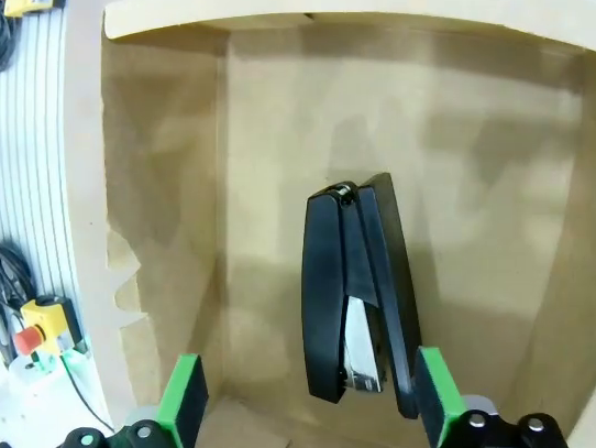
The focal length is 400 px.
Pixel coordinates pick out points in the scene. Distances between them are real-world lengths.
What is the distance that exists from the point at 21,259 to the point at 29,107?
0.873ft

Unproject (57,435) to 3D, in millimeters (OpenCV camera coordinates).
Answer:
(-405, 346, 513)

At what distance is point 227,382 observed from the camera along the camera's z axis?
0.856 feet

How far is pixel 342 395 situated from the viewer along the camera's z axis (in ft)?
0.695

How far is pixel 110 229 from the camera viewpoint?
0.484ft

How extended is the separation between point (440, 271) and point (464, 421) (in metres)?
0.106

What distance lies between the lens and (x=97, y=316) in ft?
1.001

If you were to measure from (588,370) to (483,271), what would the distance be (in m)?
0.084

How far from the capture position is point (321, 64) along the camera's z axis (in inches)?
7.24

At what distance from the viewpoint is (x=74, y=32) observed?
23.7 cm

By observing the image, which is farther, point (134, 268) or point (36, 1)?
point (36, 1)

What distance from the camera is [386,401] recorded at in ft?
0.723

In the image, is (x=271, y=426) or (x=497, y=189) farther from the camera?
(x=271, y=426)

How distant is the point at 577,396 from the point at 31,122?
64.3 cm

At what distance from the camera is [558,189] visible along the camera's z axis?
0.157 metres

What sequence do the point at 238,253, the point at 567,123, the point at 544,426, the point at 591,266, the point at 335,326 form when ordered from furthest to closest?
the point at 238,253 > the point at 335,326 > the point at 567,123 > the point at 591,266 > the point at 544,426

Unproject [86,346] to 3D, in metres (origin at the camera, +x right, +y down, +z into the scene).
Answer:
(-0.339, 0.190, 0.553)

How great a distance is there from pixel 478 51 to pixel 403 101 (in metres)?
0.043

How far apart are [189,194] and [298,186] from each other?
5.6 cm

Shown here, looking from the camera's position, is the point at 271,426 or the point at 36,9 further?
the point at 36,9

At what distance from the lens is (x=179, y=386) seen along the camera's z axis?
0.114 meters

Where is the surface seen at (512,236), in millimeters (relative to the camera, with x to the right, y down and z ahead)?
(102, 5, 171)

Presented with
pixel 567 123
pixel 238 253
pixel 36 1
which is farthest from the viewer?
pixel 36 1
